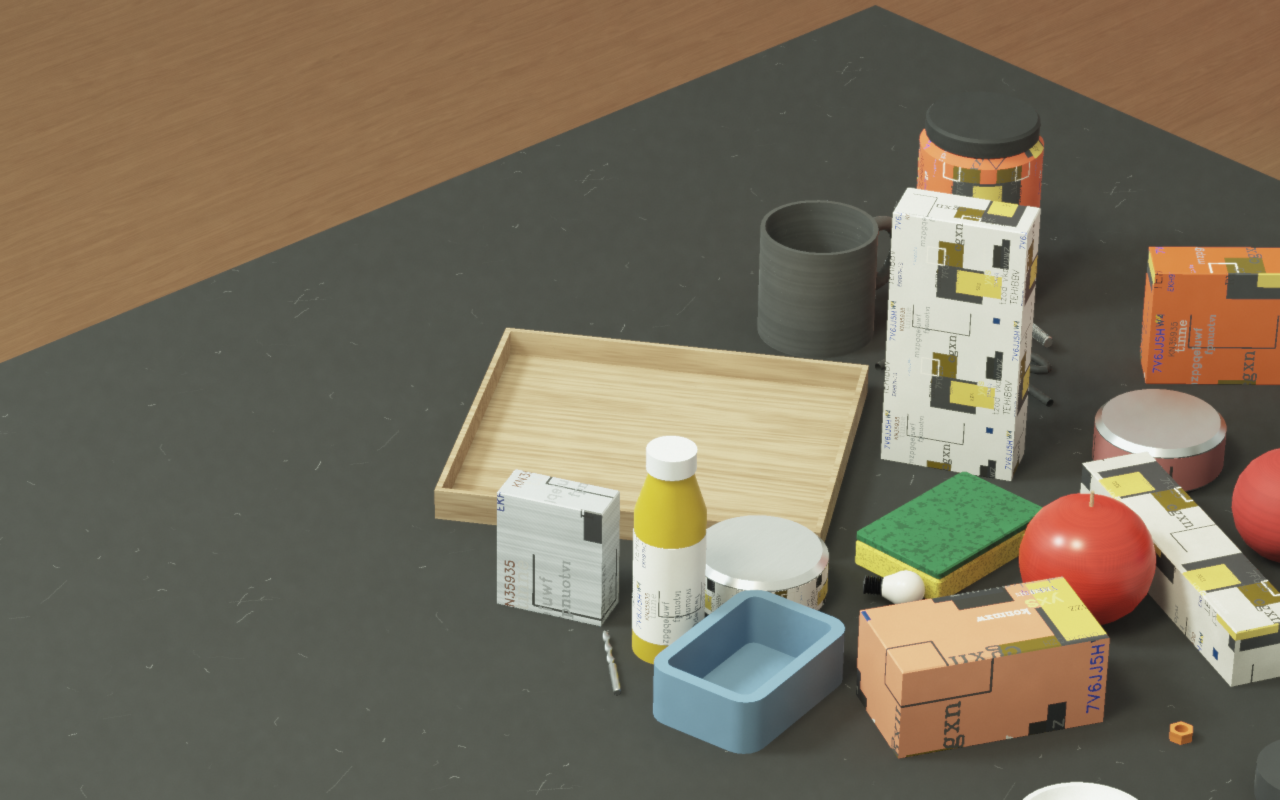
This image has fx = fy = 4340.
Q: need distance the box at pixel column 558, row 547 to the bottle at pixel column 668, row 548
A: Roughly 0.09m.
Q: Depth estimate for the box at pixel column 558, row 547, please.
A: Roughly 2.63m.
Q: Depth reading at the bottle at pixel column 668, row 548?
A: Roughly 2.57m.
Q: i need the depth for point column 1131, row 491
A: Roughly 2.72m.
